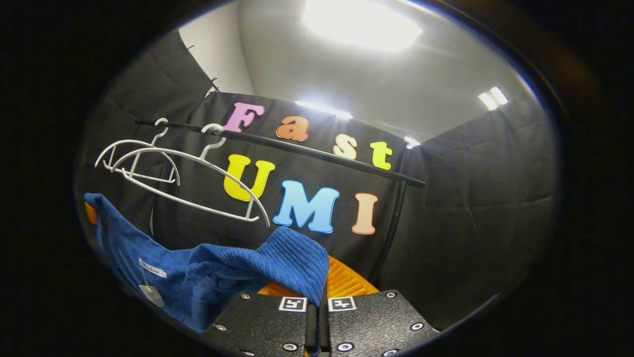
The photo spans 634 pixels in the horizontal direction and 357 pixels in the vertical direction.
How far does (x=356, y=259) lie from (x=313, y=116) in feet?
3.942

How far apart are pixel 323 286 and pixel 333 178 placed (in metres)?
0.952

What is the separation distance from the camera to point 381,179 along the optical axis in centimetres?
107.1

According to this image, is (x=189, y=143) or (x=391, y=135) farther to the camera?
(x=391, y=135)

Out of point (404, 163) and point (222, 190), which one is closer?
point (222, 190)

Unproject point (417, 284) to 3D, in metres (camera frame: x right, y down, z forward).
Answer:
(0.539, 0.622, 0.555)

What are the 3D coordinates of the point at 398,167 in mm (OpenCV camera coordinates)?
(637, -134, 1143)

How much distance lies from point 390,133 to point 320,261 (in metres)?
1.477

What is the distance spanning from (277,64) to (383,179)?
238.1cm

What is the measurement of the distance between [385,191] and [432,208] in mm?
379

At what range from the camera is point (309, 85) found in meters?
2.145

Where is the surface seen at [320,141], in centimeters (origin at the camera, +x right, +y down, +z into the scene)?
(2.1, -32.5, 109.0)

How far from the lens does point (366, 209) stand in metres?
0.997

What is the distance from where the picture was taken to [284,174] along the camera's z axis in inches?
38.62

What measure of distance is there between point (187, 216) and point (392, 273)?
133.0 cm

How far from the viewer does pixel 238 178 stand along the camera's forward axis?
0.921 metres

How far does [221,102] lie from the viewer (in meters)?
0.961

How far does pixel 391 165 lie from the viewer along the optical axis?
1134 mm

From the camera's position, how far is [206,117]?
0.922 meters

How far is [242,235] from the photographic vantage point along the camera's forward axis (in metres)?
0.790
